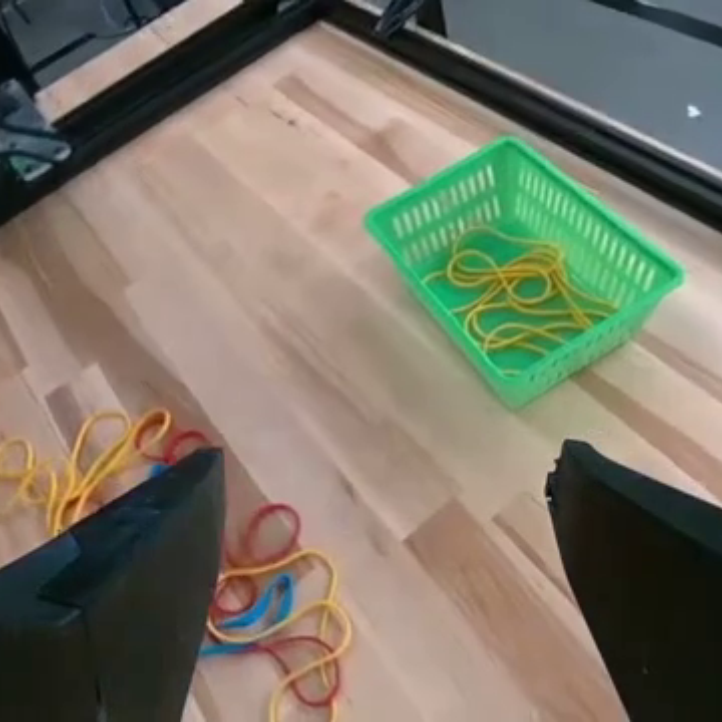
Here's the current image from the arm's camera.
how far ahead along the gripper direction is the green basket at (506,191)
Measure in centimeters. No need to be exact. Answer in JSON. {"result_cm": 35}
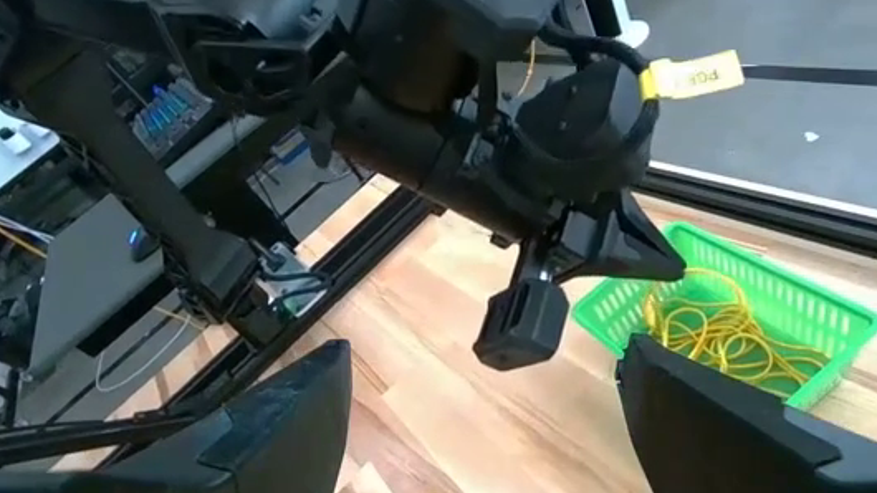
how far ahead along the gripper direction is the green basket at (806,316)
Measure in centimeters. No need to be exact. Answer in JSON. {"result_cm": 21}
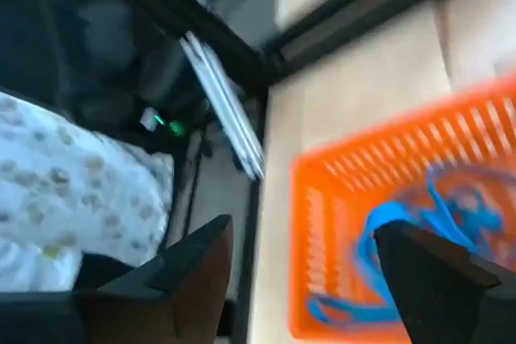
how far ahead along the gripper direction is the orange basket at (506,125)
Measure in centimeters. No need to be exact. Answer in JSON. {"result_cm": 6}
